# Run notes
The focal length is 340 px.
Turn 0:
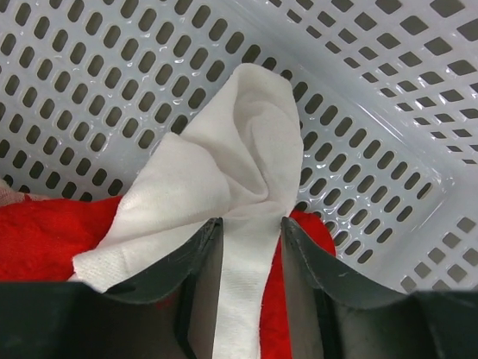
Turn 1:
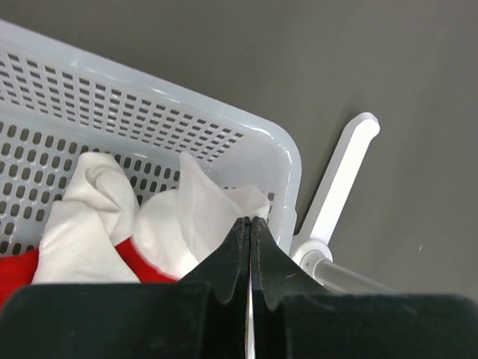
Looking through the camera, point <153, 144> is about 0.31 meters away.
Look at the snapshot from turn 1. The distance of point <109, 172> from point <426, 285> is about 0.43 meters.
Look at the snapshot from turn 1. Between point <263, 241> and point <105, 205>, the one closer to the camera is point <263, 241>.
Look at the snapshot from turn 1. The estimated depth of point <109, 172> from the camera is 0.29 meters.
